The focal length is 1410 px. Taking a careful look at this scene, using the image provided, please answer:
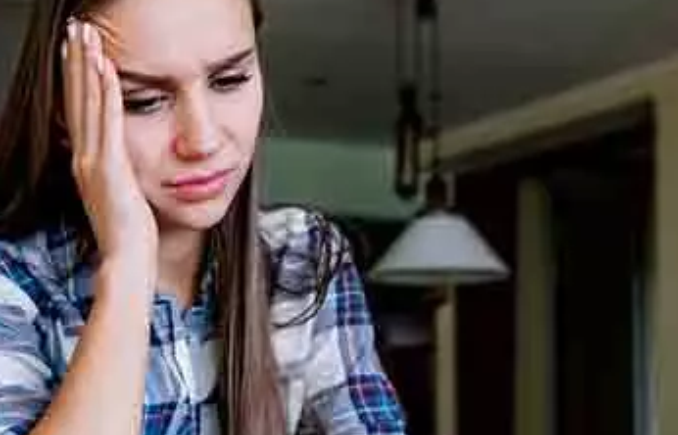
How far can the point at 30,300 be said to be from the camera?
910mm

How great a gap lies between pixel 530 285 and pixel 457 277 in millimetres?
2828

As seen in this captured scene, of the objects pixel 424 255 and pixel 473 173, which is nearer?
pixel 424 255

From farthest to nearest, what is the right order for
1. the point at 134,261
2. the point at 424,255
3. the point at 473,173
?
the point at 473,173
the point at 424,255
the point at 134,261

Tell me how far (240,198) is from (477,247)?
2931 millimetres

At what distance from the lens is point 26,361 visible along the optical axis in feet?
2.88

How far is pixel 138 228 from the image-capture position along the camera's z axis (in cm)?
86

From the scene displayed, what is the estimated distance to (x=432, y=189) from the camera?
4.09 m

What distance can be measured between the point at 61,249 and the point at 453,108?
5.16 m

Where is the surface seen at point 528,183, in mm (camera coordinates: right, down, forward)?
(891, -162, 6791)

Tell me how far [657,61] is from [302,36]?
1.29 metres

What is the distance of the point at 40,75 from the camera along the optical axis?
927mm

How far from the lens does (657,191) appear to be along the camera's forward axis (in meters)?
5.11

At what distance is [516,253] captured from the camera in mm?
6770

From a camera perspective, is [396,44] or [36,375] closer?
[36,375]

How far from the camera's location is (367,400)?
1.03 meters

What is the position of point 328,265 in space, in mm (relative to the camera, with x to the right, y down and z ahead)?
(-8, 36, 1072)

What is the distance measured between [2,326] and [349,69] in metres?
4.44

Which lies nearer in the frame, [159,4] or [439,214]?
[159,4]

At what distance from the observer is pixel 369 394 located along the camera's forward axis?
103 cm

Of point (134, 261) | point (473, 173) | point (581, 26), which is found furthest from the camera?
point (473, 173)

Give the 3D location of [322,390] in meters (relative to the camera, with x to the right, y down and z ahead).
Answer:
(-0.01, 0.13, 1.03)

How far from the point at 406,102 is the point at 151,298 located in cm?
342
